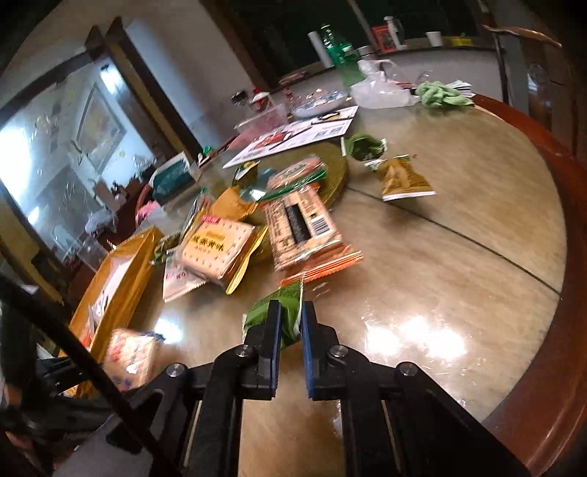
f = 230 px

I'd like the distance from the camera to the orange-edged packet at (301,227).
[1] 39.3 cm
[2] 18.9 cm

2

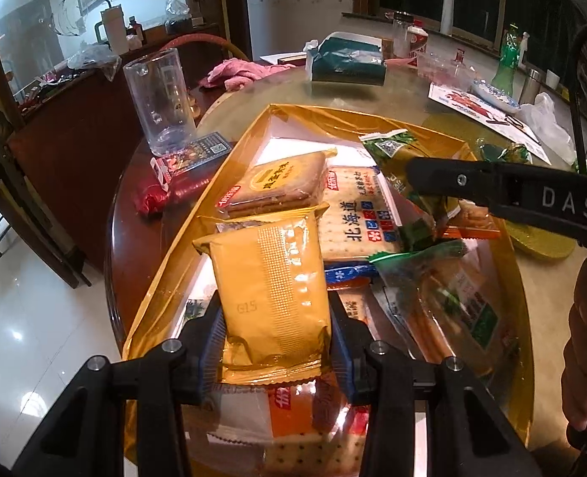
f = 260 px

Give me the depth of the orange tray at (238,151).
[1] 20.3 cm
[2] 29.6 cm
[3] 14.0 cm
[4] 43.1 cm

1

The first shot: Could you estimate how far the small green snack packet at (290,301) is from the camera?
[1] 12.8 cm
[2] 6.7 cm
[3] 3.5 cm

1

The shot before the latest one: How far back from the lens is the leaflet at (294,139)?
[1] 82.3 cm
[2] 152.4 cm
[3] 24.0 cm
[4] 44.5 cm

4

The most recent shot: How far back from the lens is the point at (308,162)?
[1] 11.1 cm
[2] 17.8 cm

2

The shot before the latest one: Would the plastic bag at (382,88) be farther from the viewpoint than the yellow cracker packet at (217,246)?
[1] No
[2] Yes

2

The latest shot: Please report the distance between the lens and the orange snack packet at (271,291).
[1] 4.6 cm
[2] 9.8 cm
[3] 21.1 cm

2

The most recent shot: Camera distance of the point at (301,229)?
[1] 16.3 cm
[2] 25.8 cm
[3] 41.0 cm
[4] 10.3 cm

4

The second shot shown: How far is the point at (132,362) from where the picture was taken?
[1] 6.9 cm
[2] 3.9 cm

1

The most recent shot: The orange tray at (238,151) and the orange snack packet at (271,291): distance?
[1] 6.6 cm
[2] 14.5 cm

2

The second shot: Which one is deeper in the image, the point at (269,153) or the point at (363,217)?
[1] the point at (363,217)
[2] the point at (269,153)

2

